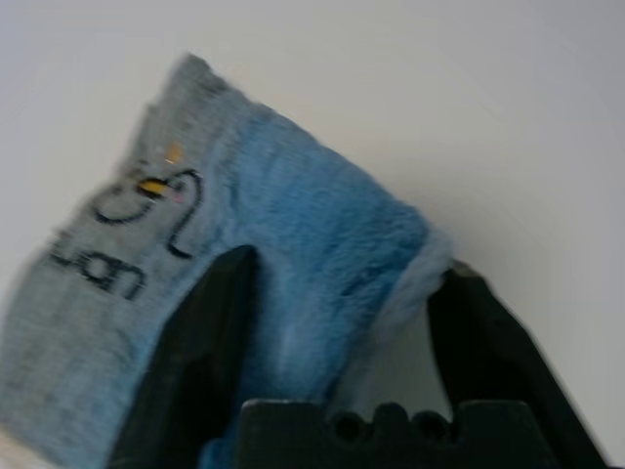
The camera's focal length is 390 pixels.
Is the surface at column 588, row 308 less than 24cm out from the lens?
yes
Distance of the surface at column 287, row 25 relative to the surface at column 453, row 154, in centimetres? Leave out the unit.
11.0
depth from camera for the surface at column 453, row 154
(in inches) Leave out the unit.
7.2
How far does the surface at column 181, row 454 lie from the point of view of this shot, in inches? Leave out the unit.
2.6
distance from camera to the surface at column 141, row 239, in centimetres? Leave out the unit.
11.9
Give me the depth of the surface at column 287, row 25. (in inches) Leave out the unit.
8.0
